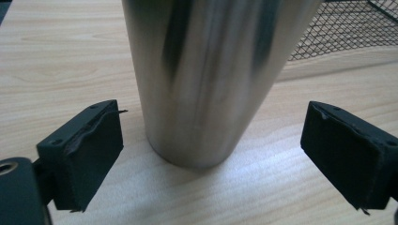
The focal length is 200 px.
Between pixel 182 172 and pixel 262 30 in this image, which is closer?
pixel 262 30

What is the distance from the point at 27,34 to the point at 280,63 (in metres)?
0.293

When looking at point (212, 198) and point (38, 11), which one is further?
point (38, 11)

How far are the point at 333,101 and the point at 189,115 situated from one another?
200mm

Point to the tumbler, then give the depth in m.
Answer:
[206, 79], 0.089 m

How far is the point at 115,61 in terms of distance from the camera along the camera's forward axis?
0.231 m

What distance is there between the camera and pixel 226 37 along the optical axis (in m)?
0.073

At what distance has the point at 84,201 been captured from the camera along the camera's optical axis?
0.226ft

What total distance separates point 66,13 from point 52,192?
297mm

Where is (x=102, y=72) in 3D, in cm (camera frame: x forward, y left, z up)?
(21.9, 10.5, 4.3)

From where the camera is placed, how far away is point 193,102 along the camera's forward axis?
102mm

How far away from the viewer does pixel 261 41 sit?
7.6 centimetres

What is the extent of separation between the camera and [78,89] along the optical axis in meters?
0.203

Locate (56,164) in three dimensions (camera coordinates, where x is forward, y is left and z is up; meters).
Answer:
(0.061, 0.043, -0.016)

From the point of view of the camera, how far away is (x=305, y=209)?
0.522 feet

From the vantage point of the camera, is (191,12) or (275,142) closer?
(191,12)

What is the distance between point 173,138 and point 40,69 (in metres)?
0.181

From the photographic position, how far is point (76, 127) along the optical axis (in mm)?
70
